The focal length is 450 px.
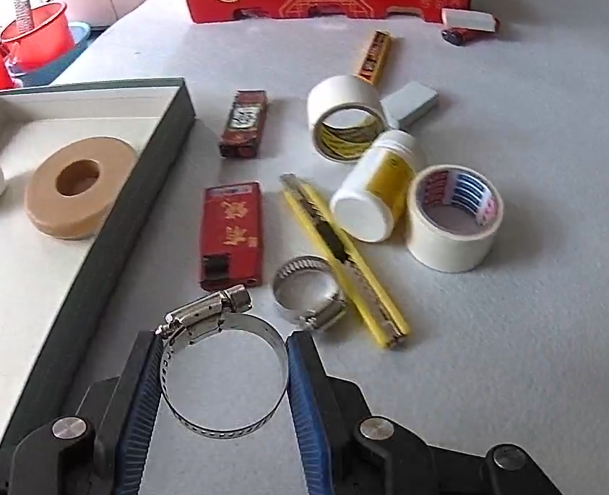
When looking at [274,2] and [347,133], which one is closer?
[347,133]

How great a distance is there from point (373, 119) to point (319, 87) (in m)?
0.043

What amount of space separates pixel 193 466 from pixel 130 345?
0.238ft

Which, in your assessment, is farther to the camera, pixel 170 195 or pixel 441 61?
pixel 441 61

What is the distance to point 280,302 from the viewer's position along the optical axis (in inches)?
8.77

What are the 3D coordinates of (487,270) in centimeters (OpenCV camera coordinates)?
(10.1, 1.3, 22.9)

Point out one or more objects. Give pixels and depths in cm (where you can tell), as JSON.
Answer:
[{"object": "thin steel hose clamp", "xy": [225, 371]}, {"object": "grey table", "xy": [580, 313], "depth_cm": 20.9}]

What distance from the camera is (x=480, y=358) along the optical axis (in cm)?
20.1

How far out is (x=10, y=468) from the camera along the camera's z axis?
0.057m

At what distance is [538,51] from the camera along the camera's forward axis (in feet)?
1.156

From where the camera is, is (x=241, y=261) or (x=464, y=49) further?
(x=464, y=49)

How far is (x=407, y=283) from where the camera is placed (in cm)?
22.8

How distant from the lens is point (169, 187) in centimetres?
27.7

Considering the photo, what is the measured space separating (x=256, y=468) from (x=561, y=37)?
463 millimetres

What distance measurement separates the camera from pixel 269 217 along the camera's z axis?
0.258m

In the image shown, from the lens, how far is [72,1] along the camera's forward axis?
1386 millimetres

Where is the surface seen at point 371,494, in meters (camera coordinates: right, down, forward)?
(0.013, 0.043, 0.069)

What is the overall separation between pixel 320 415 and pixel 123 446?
3.9cm
